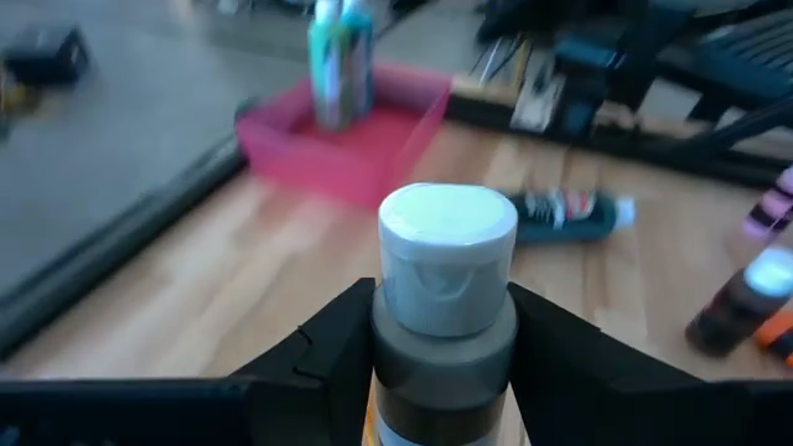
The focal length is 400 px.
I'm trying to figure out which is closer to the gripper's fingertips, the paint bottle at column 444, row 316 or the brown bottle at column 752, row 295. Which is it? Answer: the paint bottle
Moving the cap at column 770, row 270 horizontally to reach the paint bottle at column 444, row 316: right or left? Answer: left
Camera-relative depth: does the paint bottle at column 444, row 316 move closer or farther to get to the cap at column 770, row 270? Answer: farther
